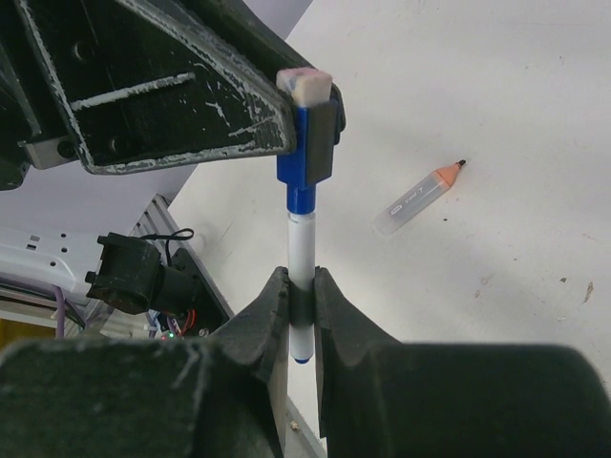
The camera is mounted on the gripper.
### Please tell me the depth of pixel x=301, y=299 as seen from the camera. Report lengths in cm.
Roughly 12.9 centimeters.

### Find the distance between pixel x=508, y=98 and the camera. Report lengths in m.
0.350 meters from the camera.

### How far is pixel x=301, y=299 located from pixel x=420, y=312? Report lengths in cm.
Roughly 22.3 centimeters in a straight line.

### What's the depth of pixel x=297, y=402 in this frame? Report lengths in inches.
Maybe 14.3 inches.

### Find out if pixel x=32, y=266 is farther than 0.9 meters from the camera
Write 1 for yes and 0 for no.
0

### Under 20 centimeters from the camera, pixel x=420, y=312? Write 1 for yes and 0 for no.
0

